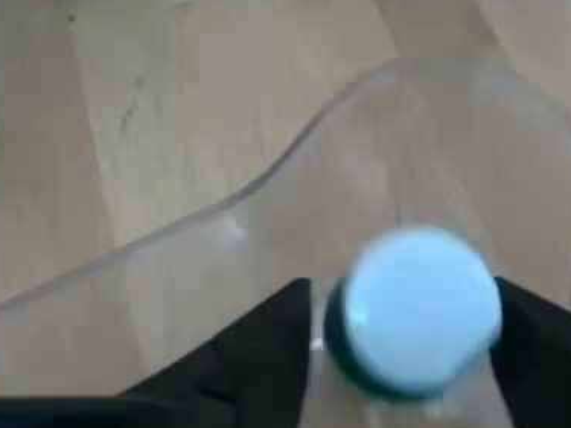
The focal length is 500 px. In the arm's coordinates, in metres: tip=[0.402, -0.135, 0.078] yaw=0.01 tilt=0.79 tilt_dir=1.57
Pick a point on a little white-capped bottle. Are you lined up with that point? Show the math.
Little white-capped bottle: pixel (414, 314)
Spot straight below the gripper: (395, 299)
Gap right in the picture ≈ 0.001 m
Gap up in the picture ≈ -0.010 m
Picture right, in the arm's axes = (cos(yaw), sin(yaw)) = (cos(0.01), sin(0.01)) = (1.000, 0.010)
Picture up, in the arm's axes = (-sin(yaw), cos(yaw)) = (-0.010, 1.000)
Move = gap right · picture right + gap up · picture up = 0.001 · (1.000, 0.010) + (-0.010) · (-0.010, 1.000) = (0.001, -0.010) m
New position = tip + move = (0.402, -0.135) + (0.001, -0.010) = (0.403, -0.145) m
Distance to move = √(0.001² + (-0.010)²) = 0.010 m
Lined up (within 0.02 m)? 0.010 < 0.02, so yes
